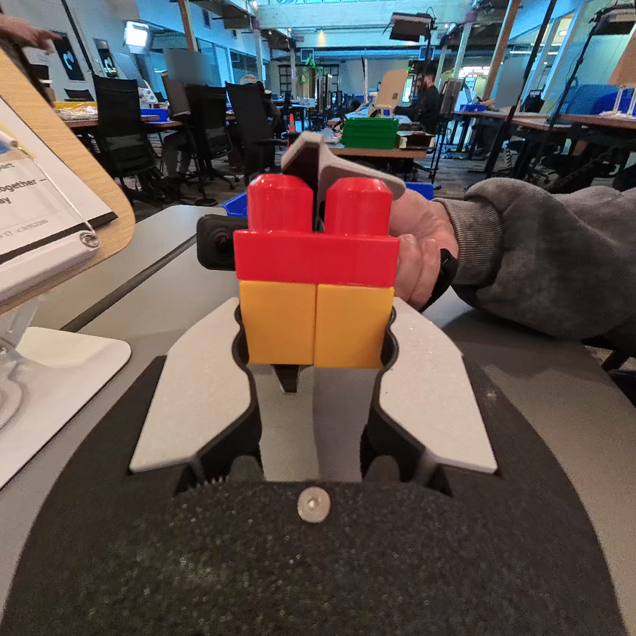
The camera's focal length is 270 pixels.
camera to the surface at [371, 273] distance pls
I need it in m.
Roughly 0.106 m.
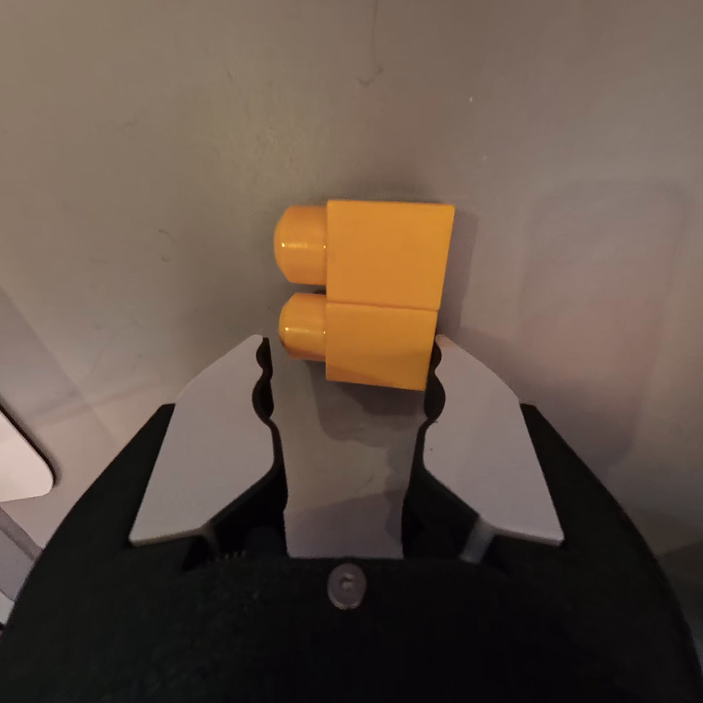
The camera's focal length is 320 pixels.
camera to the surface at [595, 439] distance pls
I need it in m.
Roughly 0.150 m.
